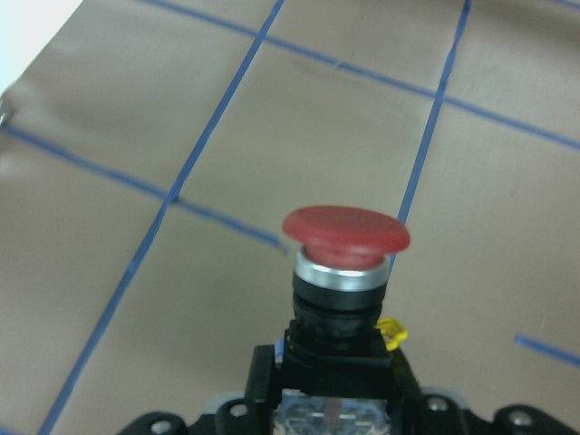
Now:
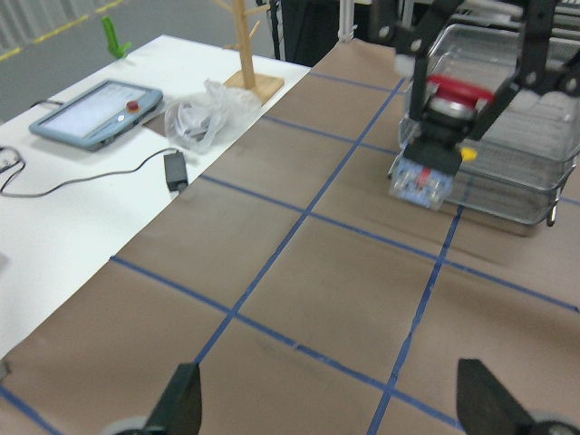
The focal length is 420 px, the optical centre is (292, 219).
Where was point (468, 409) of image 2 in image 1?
on the gripper
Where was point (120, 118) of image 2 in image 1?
out of view
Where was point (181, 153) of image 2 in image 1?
out of view
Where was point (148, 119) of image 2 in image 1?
out of view
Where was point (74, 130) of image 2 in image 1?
out of view
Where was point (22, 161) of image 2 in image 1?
out of view
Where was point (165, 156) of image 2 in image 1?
out of view
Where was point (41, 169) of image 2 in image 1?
out of view
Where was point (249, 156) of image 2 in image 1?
out of view
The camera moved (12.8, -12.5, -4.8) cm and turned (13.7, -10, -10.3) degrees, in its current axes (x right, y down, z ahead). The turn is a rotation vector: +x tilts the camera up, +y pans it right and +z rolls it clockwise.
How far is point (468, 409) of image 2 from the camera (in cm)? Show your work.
Match in image 1: it moves with the camera, so can't triangulate
Depth by eye ≈ 13.4 cm
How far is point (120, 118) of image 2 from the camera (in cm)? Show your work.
Match in image 1: out of view, so can't triangulate
Depth by eye ≈ 92.0 cm
